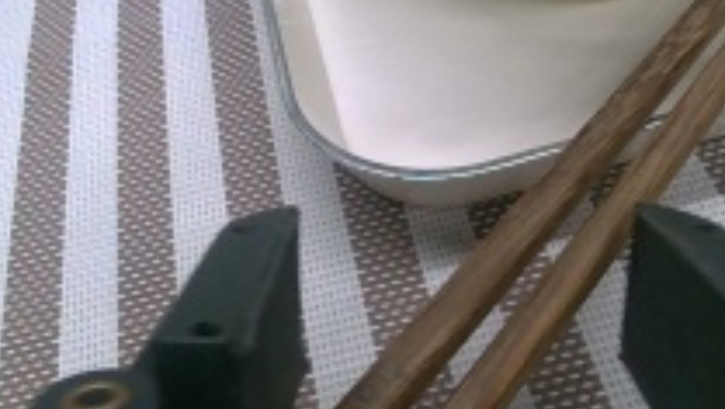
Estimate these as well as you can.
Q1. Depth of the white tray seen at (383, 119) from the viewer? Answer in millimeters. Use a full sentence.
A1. The camera is separated from the white tray seen at (383, 119) by 156 millimeters.

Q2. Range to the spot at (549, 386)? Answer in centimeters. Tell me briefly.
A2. The spot at (549, 386) is at a depth of 12.0 centimeters.

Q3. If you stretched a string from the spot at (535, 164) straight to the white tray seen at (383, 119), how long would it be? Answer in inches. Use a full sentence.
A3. The distance separating the spot at (535, 164) and the white tray seen at (383, 119) is roughly 1.8 inches.

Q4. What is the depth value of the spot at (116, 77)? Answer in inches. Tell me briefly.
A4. The depth of the spot at (116, 77) is 7.1 inches.

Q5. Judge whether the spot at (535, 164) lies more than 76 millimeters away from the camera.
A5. Yes.

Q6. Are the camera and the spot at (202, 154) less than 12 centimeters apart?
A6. No.

